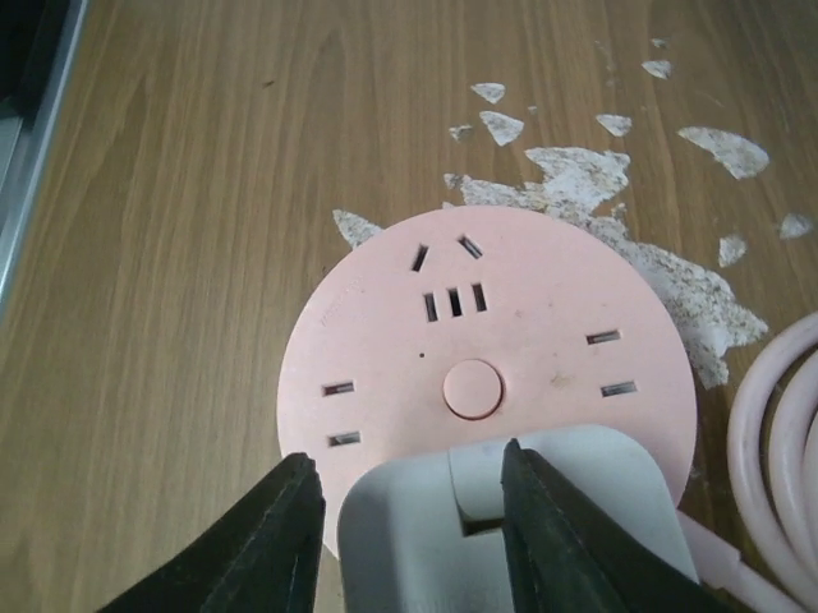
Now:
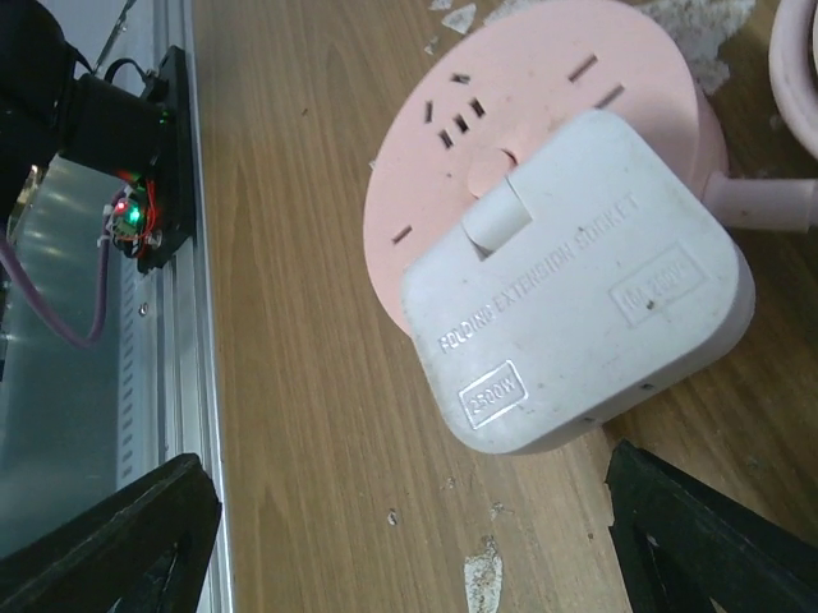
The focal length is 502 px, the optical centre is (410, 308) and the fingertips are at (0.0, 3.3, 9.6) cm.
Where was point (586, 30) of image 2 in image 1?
[617, 298]
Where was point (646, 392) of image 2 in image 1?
out of view
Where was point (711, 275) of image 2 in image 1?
out of view
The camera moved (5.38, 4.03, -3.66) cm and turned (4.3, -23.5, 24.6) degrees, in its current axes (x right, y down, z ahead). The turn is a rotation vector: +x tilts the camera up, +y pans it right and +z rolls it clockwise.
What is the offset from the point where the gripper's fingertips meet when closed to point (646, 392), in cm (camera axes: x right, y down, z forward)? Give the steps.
Same point in image 1: out of view, so can't triangulate
Estimated depth: about 9.0 cm
Right of the camera = (x - centre x) * depth / focal length = (646 - 410) * 9.0 / 502 = 4.2 cm
Down from the camera = (y - centre y) * depth / focal length = (392 - 308) * 9.0 / 502 = 1.5 cm
From the fingertips = (right, down, depth) - fingertips = (4.2, 1.5, 9.0) - (0.0, 3.3, 9.6) = (4.2, -1.8, -0.6) cm
Would the fingertips close on that exact spot? maybe
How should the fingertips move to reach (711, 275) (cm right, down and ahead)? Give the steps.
Same point in image 1: out of view, so can't triangulate
Estimated depth: about 8.0 cm
Right of the camera = (x - centre x) * depth / focal length = (711 - 410) * 8.0 / 502 = 4.8 cm
Down from the camera = (y - centre y) * depth / focal length = (275 - 308) * 8.0 / 502 = -0.5 cm
From the fingertips = (right, down, depth) - fingertips = (4.8, -0.5, 8.0) - (0.0, 3.3, 9.6) = (4.8, -3.8, -1.6) cm
Would the fingertips close on that exact spot? no
